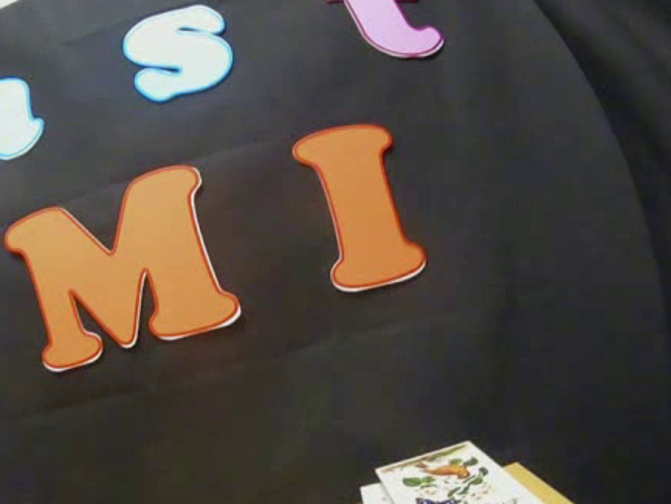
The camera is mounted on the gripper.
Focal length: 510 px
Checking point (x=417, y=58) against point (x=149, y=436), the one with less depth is point (x=149, y=436).
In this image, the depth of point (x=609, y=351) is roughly 835 mm.
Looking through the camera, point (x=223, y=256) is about 822 mm away.
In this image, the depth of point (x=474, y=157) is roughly 885 mm.
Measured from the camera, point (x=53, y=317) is 783 mm away.
